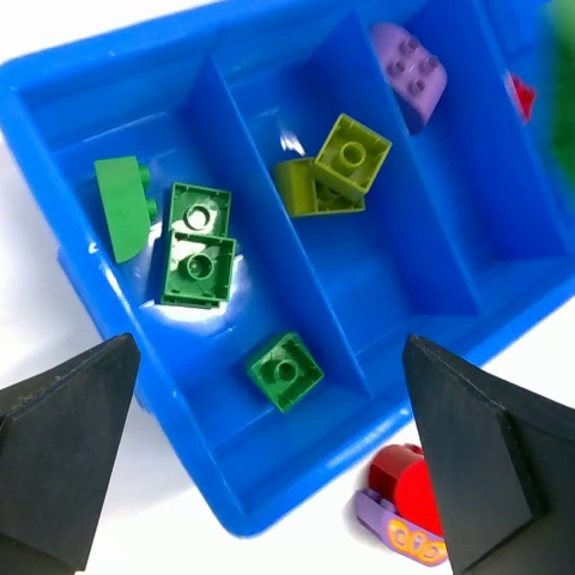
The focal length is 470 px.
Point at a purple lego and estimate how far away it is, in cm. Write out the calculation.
Position in the image: (417, 74)
Edges: (394, 24), (432, 112)
Apparent size = sqrt((432 - 394)**2 + (112 - 24)**2) = 96 px
Physical size ~ 5.4 cm
Depth = focal length * physical size / apparent size = 470 * 5.4 / 96 = 26.4 cm
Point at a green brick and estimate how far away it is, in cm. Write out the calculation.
Position in the image: (283, 370)
Edges: (265, 346), (304, 393)
Apparent size = sqrt((304 - 265)**2 + (393 - 346)**2) = 61 px
Physical size ~ 3.4 cm
Depth = focal length * physical size / apparent size = 470 * 3.4 / 61 = 26.2 cm
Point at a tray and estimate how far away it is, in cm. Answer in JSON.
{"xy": [467, 246], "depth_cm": 33.0}
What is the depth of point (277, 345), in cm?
25.3
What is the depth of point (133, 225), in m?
0.22
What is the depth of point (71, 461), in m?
0.11
